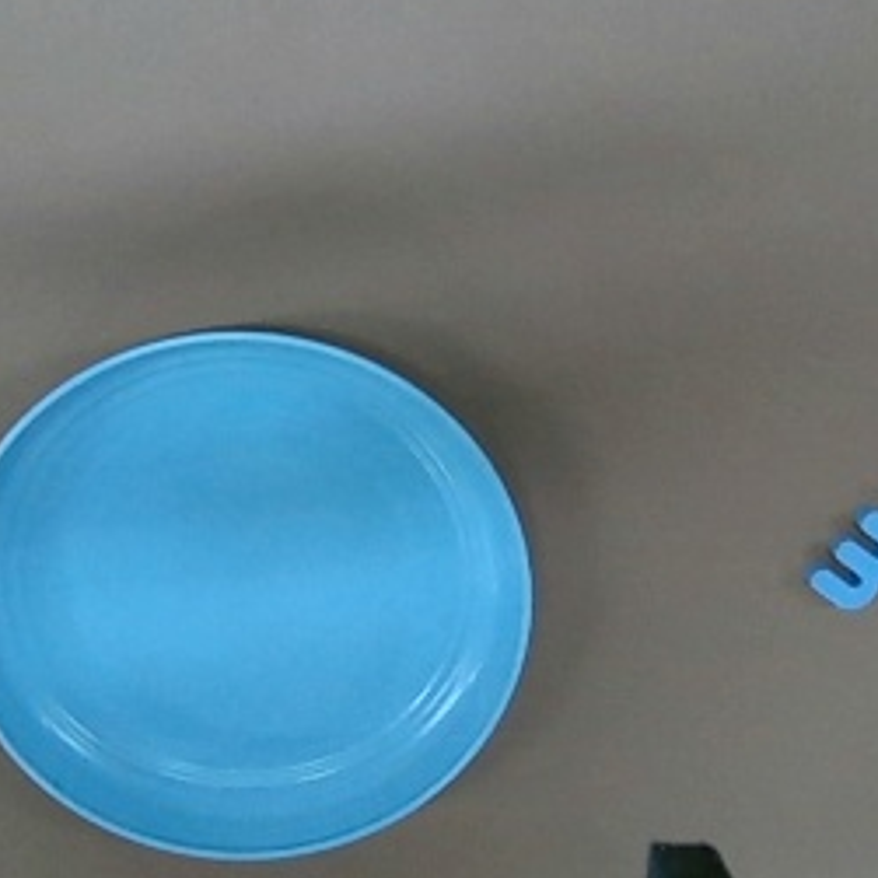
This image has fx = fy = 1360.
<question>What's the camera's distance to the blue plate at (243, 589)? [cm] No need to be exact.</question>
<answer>48 centimeters.</answer>
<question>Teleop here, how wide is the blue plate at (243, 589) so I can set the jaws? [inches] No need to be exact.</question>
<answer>8 inches.</answer>
